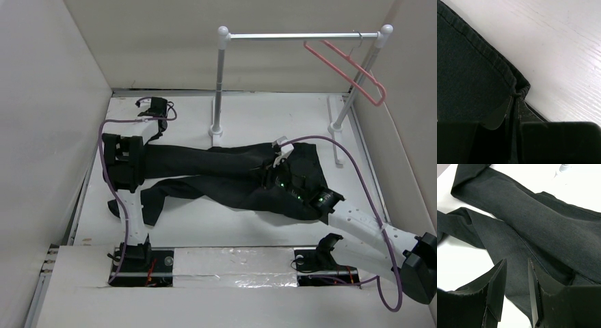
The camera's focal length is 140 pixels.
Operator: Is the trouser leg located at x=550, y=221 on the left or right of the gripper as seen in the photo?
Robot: right
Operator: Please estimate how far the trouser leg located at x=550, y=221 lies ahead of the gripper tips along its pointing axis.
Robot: about 13 centimetres
